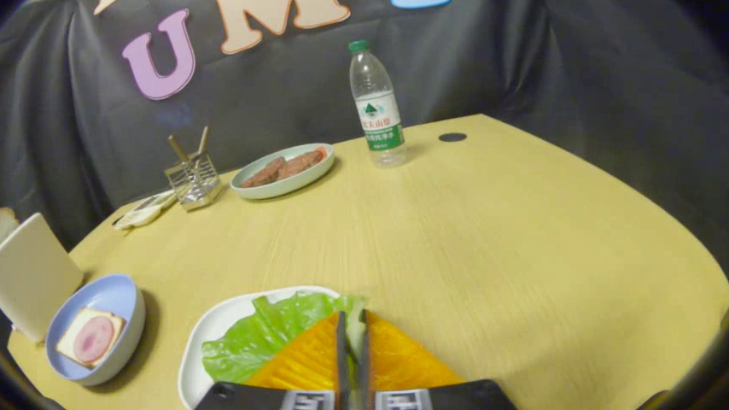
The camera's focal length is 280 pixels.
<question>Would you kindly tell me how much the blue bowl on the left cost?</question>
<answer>I can't tell from the photo</answer>
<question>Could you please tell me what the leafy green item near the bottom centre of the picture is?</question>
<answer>A lettuce leaf</answer>
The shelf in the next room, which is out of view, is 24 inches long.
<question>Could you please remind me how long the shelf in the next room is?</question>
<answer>The shelf in the next room is 24 inches long.</answer>
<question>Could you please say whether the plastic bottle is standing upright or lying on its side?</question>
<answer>The bottle is standing upright.</answer>
<question>depth from camera for the white tray at [203, 333]
A rough figure will do. Reply in plain English.</question>
<answer>The camera's distance to the white tray at [203, 333] comes out to 18 centimeters.</answer>
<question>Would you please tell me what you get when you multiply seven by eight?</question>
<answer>Seven multiplied by eight is fifty-six.</answer>
<question>please estimate depth for point [457, 87]
A rough figure will do. Reply in plain English.</question>
<answer>From the viewpoint of this photo, point [457, 87] is 66 centimeters away.</answer>
